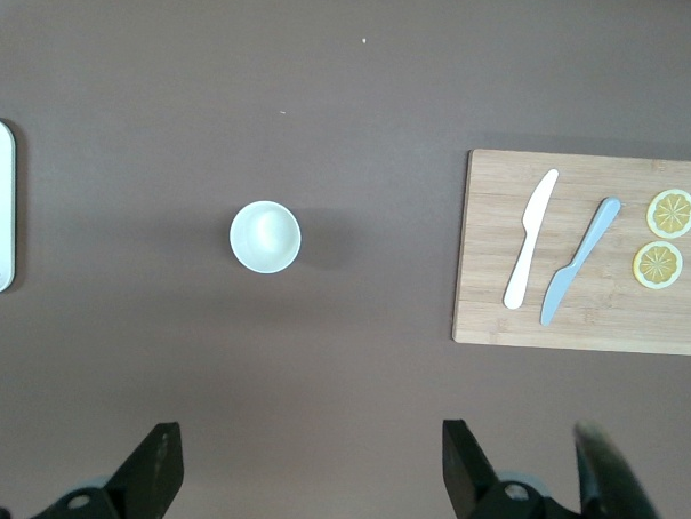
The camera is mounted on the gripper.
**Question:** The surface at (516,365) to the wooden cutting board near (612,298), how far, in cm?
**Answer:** 14.2 cm.

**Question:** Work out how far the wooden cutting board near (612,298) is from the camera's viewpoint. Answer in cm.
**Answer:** 54.4 cm.

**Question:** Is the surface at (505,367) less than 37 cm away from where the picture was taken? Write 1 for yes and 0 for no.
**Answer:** 0

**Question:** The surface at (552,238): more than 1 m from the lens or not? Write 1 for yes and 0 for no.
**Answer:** 0

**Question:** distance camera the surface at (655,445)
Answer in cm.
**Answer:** 58.0 cm.

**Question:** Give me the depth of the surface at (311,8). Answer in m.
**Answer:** 0.515 m.

